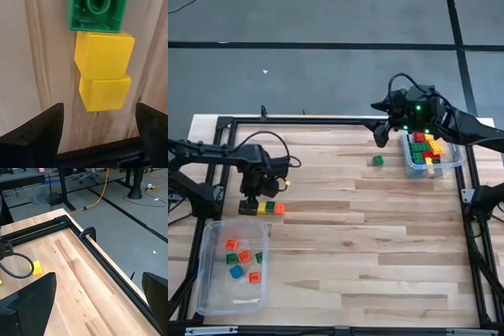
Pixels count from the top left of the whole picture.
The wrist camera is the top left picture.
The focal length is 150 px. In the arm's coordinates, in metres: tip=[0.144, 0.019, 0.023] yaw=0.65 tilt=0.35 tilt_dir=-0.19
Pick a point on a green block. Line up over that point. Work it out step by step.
Green block: at (98, 12)
Going straight down, the gripper lands at: (98, 103)
Gap right in the picture ≈ 0.000 m
Gap up in the picture ≈ 0.061 m
Picture right, in the arm's axes = (cos(yaw), sin(yaw)) = (cos(0.65), sin(0.65)) = (0.796, 0.605)
Picture up, in the arm's axes = (-sin(yaw), cos(yaw)) = (-0.605, 0.796)
Move = gap right * picture right + gap up * picture up = 0.000 * (0.796, 0.605) + 0.061 * (-0.605, 0.796) = (-0.037, 0.049) m
Goal = tip + move = (0.144, 0.019) + (-0.037, 0.049) = (0.107, 0.068) m
Length of the move = sqrt((-0.037)^2 + 0.049^2) = 0.061 m
Lined up already (within 0.02 m)? 0.061 >= 0.02, so no
